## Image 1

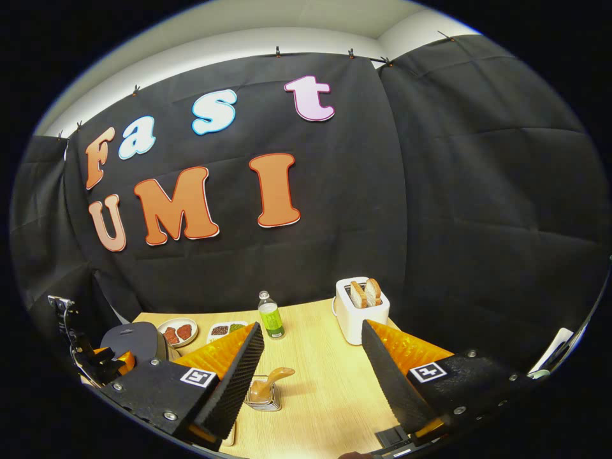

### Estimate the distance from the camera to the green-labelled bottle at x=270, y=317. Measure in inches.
Roughly 23.0in.

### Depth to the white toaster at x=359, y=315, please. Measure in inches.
Roughly 19.1in.

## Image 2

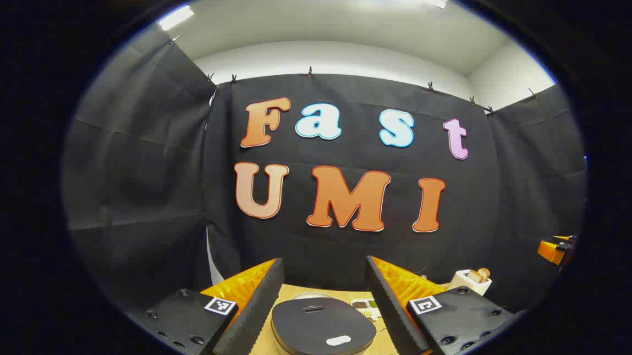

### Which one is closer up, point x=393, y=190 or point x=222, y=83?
Point x=393, y=190.

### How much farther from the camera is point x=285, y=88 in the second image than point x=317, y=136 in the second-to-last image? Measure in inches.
6.9in.

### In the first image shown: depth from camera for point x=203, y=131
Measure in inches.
Roughly 26.2in.

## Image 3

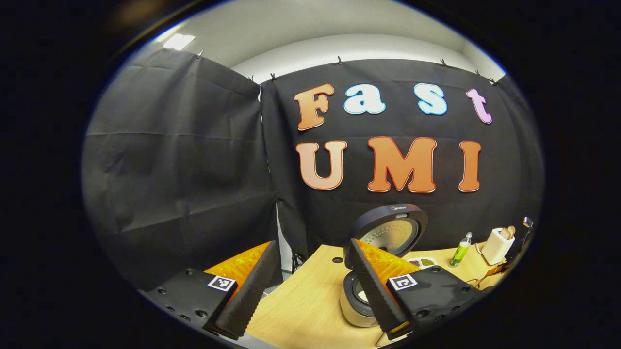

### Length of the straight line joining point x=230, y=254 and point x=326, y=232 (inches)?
Roughly 24.6in.

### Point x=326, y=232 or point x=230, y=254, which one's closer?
Point x=230, y=254.

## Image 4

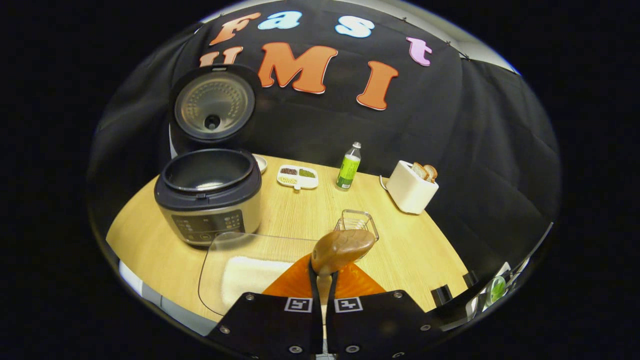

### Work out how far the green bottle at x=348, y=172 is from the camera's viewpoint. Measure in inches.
Roughly 23.7in.

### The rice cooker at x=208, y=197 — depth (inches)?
Roughly 8.3in.

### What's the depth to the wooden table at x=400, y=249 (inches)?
Roughly 15.1in.

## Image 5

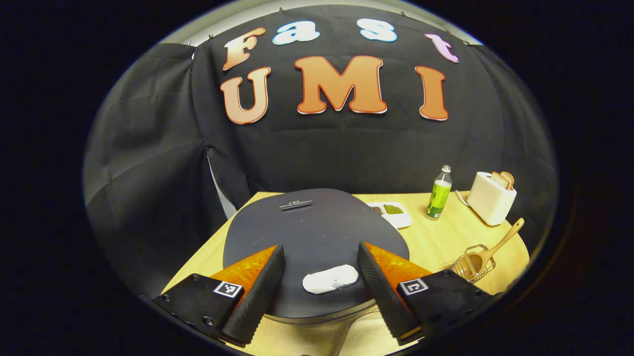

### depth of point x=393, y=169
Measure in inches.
Roughly 24.6in.

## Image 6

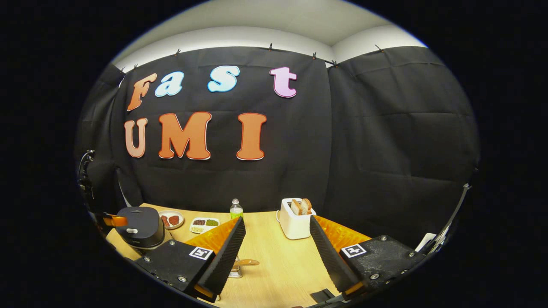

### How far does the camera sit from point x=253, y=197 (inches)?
Roughly 34.1in.

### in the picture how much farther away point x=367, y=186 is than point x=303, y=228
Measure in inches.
Roughly 6.3in.

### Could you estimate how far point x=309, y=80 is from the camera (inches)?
Roughly 34.5in.

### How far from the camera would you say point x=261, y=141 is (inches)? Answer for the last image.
Roughly 32.8in.

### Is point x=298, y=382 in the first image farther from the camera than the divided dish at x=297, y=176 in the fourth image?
No.

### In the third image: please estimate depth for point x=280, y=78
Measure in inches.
Roughly 38.4in.

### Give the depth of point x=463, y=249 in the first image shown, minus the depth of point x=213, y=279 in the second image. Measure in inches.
-9.2in.

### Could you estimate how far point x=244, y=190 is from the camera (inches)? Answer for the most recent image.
Roughly 33.3in.

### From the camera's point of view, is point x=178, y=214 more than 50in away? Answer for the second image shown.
No.

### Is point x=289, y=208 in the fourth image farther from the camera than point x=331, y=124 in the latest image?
No.

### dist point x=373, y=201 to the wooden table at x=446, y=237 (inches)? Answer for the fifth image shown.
Roughly 12.1in.

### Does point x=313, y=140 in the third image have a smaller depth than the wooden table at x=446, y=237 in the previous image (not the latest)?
No.

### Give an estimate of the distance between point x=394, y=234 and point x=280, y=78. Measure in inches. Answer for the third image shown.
Roughly 51.9in.

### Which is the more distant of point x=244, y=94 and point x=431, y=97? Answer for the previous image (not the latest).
Point x=244, y=94.

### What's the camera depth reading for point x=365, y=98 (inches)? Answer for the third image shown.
Roughly 28.4in.

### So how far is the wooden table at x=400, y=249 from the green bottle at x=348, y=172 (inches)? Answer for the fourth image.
Roughly 14.4in.

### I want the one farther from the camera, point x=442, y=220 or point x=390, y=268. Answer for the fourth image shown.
Point x=442, y=220.

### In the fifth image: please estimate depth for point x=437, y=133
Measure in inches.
Roughly 20.0in.

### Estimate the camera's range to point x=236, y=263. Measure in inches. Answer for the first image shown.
Roughly 32.1in.

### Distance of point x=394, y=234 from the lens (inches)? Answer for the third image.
Roughly 13.6in.

